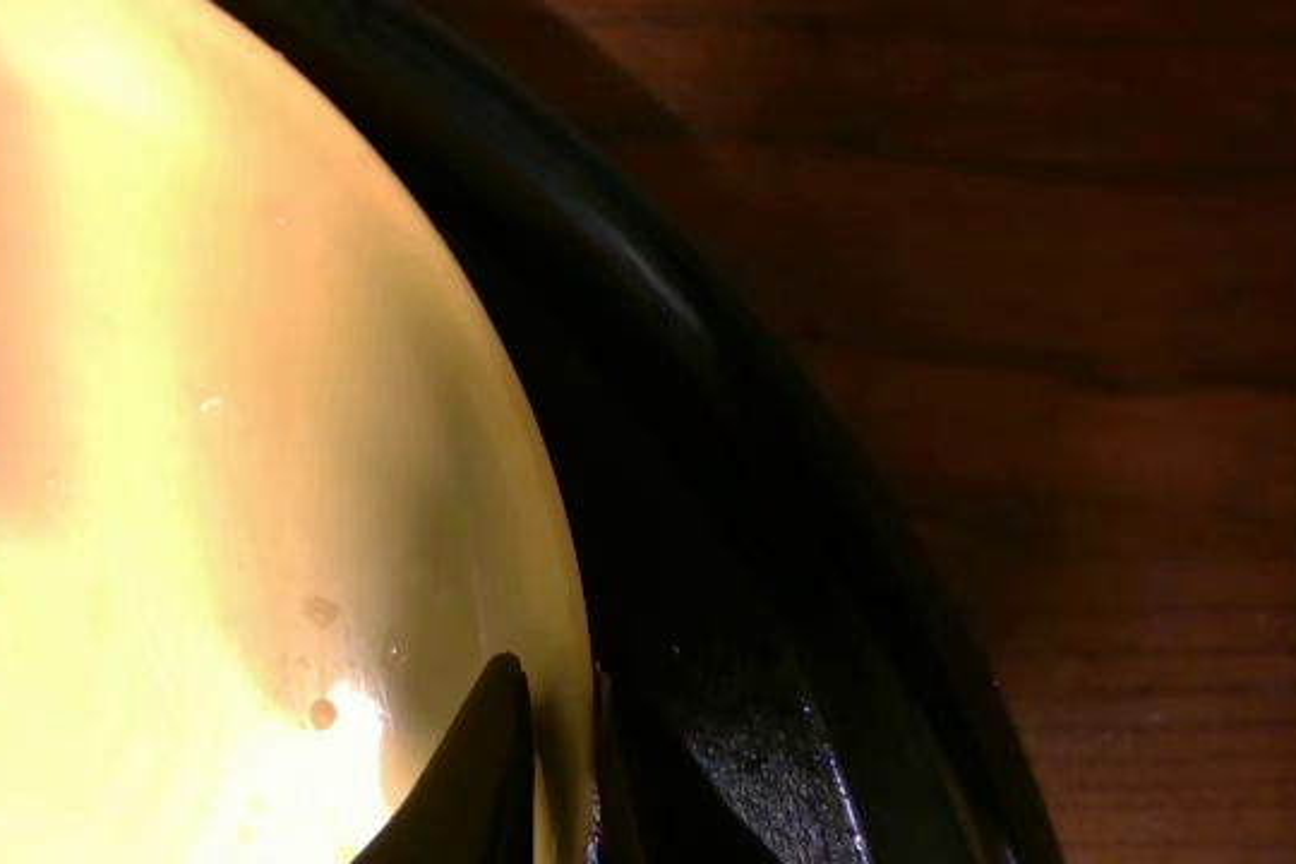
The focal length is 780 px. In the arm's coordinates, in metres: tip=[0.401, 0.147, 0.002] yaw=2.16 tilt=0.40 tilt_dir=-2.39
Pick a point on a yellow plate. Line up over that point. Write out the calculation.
Yellow plate: at (138, 481)
Going straight down, the gripper lands at: (536, 714)
Error right in the picture ~ -0.054 m
Error up in the picture ~ 0.027 m
Picture right, in the arm's axes = (cos(yaw), sin(yaw)) = (cos(2.16), sin(2.16)) = (-0.556, 0.831)
Picture up, in the arm's axes = (-sin(yaw), cos(yaw)) = (-0.831, -0.556)
Move = error right * picture right + error up * picture up = -0.054 * (-0.556, 0.831) + 0.027 * (-0.831, -0.556) = (0.008, -0.060) m
New position = tip + move = (0.401, 0.147) + (0.008, -0.060) = (0.409, 0.087) m
Distance to move = sqrt(0.008**2 + (-0.060)**2) = 0.061 m
Lined up already (within 0.02 m)? 0.061 >= 0.02, so no
